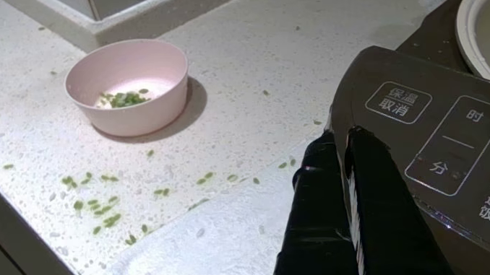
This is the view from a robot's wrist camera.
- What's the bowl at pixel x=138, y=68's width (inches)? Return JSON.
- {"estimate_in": 4.7}
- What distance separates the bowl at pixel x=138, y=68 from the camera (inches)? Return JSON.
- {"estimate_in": 19.8}
